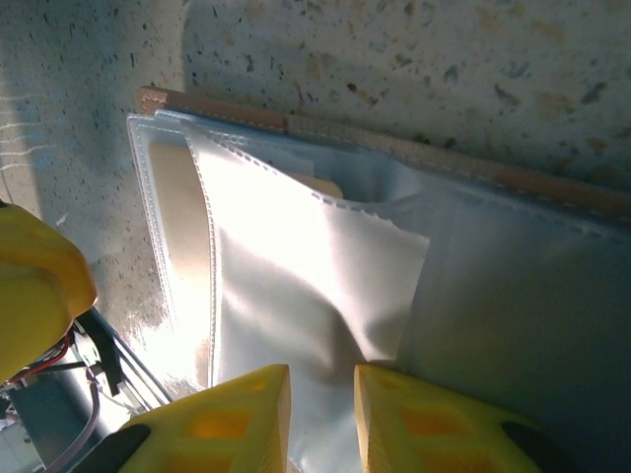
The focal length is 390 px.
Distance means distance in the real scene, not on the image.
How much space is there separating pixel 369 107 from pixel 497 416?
2.30 inches

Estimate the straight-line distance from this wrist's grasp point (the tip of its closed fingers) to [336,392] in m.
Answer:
0.010

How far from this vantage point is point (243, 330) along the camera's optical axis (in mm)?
125

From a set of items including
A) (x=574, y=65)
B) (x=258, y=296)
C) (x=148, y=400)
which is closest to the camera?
(x=574, y=65)

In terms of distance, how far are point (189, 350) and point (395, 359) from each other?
0.409 ft

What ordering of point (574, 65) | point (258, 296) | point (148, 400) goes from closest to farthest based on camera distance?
point (574, 65) → point (258, 296) → point (148, 400)

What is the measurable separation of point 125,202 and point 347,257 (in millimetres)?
130

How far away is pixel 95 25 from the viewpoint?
0.132 m

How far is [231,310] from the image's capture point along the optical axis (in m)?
0.127

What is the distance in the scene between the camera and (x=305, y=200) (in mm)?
82

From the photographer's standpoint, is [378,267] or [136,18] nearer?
[378,267]

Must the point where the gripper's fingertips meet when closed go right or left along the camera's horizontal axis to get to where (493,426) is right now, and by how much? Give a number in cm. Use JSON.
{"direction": "right", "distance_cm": 2.7}

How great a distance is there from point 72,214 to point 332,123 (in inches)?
8.83

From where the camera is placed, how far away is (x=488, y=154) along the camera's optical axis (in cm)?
6.0

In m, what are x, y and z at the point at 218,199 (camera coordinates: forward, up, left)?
(0.105, 0.011, 0.027)

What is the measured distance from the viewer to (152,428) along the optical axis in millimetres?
62

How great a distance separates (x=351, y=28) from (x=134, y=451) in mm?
77

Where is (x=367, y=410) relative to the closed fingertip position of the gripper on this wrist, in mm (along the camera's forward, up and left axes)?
(-20, 2, -8)

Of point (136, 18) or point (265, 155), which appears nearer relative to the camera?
point (265, 155)

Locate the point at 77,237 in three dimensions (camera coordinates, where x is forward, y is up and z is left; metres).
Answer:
(0.254, 0.002, 0.159)

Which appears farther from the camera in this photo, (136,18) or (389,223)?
(136,18)

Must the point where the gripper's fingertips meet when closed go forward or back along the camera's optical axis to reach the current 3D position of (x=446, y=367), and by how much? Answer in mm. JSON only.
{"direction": "back", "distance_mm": 18}

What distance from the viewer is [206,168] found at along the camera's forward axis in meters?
0.101

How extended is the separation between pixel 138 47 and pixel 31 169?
0.707ft

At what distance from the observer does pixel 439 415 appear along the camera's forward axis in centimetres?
7.0

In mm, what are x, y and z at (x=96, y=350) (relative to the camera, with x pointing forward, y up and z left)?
(300, -86, 173)

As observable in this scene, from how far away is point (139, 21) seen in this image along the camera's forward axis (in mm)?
112
